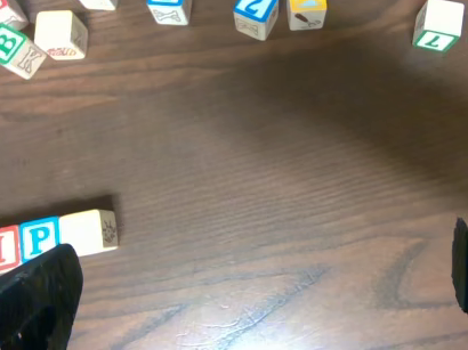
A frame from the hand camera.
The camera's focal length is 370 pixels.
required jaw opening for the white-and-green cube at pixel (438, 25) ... 3 cm
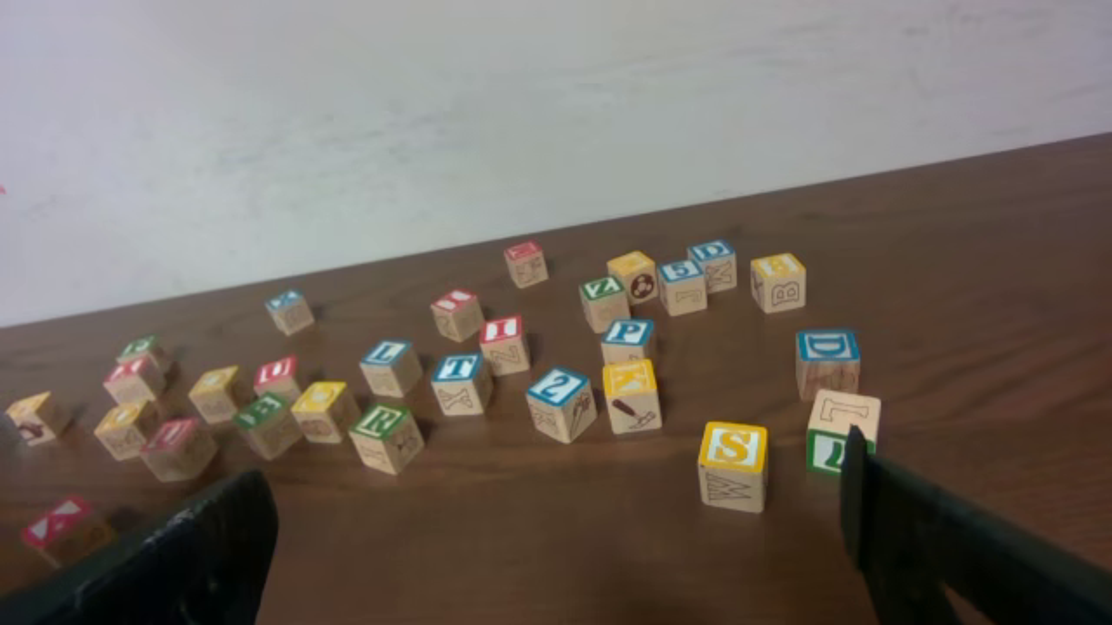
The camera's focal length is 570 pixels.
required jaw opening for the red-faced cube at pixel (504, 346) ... 3 cm
